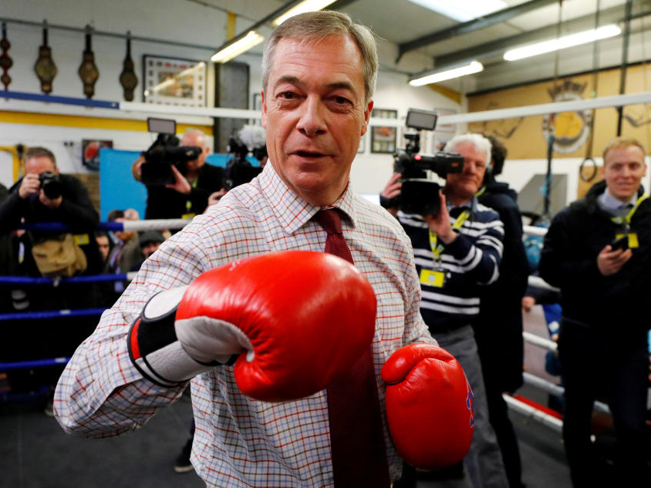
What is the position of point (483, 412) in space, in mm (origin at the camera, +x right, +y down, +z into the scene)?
(612, 654, 1896)

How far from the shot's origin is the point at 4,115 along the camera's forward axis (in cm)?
659

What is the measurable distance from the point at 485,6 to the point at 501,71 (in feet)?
8.74

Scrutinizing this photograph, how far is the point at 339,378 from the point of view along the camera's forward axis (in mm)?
863

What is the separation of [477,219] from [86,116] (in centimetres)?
677

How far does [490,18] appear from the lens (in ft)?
24.8

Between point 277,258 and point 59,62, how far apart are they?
7.85 metres

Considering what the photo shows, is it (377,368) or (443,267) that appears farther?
(443,267)

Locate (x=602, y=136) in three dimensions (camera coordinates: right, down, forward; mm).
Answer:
(4701, -1824, 8347)

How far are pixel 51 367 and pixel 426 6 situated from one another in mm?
7360

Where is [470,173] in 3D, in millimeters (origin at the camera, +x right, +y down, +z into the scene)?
(609, -296, 2055)

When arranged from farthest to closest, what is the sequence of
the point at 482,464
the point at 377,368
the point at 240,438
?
the point at 482,464 → the point at 377,368 → the point at 240,438

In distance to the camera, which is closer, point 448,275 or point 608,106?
point 448,275

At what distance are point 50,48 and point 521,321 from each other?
24.0 ft

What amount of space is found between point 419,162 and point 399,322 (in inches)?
42.7

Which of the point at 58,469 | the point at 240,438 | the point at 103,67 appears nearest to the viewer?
the point at 240,438

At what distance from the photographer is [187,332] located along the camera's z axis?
0.58 m

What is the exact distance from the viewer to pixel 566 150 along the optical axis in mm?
9012

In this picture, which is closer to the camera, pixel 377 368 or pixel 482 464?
pixel 377 368

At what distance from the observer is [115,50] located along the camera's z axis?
7.35 meters

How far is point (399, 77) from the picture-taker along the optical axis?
988cm

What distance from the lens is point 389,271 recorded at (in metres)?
1.01

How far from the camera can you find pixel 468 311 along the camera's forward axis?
1.95 metres
